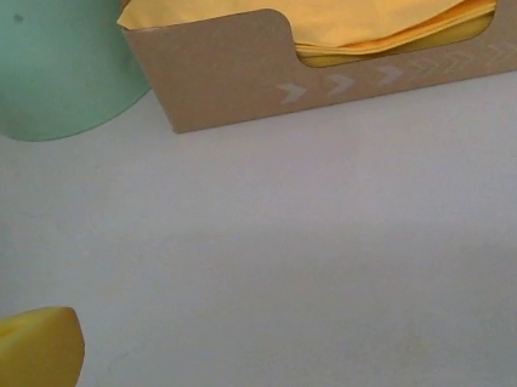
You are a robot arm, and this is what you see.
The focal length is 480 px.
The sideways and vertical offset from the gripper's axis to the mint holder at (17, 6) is 4.5 in to the left and 1.8 in up.
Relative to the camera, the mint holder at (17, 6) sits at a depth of 7.1 in.
